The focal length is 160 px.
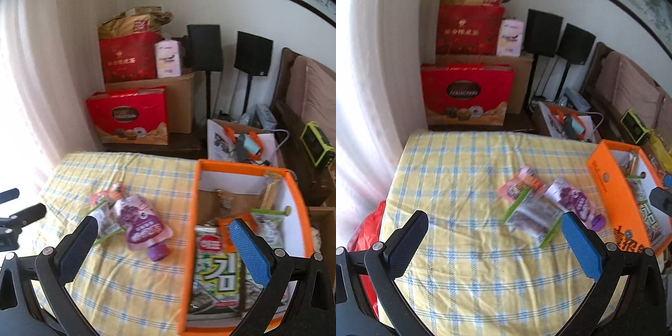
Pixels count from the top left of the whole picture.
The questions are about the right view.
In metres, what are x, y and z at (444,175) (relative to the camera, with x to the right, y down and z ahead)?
(-0.097, 0.013, 0.251)

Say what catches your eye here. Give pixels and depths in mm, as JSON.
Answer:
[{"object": "pink pouch", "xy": [516, 187], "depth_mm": 252}, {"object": "red bag", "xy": [366, 232], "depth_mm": 234}, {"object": "purple spouted pouch", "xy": [575, 202], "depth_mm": 236}, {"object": "yellow checked tablecloth", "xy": [454, 180], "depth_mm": 248}]

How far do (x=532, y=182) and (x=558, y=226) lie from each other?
83mm

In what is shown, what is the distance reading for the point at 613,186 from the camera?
240 millimetres

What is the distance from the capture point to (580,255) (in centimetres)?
7.6

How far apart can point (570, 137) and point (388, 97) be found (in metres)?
0.665

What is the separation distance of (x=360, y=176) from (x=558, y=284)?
0.417m

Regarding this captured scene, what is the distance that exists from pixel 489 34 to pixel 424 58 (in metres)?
0.244

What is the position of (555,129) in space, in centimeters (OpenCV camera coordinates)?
(22.0, -16.5, 64.4)

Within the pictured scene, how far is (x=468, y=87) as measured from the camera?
468mm

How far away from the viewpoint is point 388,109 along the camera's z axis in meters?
0.212

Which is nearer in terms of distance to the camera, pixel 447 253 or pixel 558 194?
pixel 447 253

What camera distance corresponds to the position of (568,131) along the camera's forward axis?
668 mm

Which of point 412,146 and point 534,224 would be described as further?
point 412,146

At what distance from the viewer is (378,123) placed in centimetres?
19.8

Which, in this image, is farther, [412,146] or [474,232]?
[412,146]

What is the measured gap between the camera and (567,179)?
0.951ft

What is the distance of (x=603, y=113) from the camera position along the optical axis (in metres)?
0.710
